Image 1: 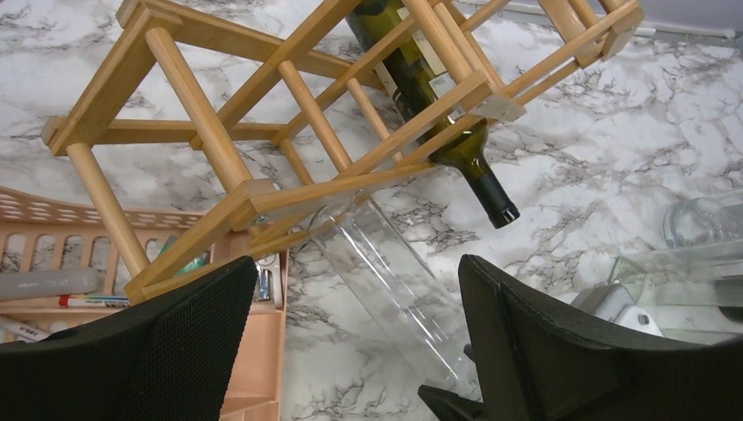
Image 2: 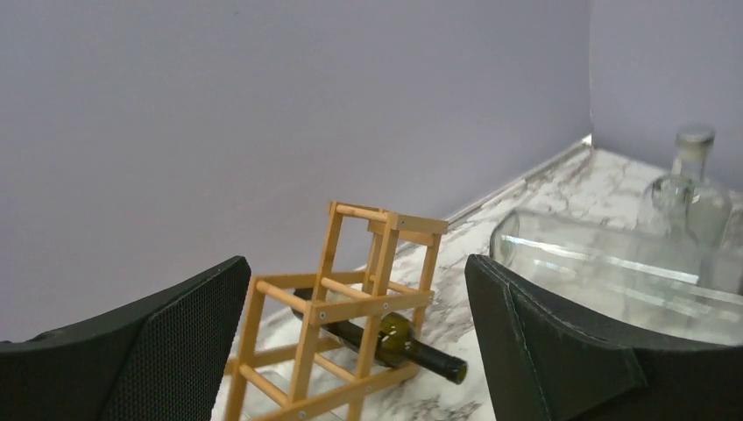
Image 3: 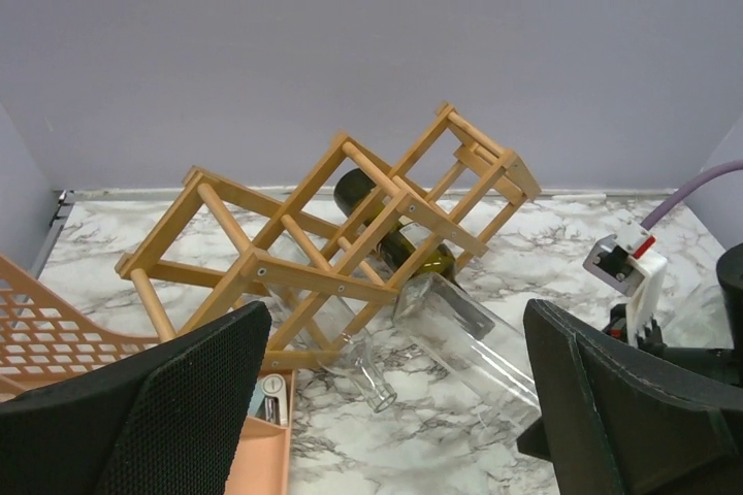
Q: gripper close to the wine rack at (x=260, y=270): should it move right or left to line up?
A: left
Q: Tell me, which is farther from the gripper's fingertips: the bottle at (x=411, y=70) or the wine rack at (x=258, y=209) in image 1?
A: the bottle
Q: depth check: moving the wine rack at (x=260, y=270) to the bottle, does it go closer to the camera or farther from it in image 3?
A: farther
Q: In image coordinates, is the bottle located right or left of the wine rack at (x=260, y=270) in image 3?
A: right
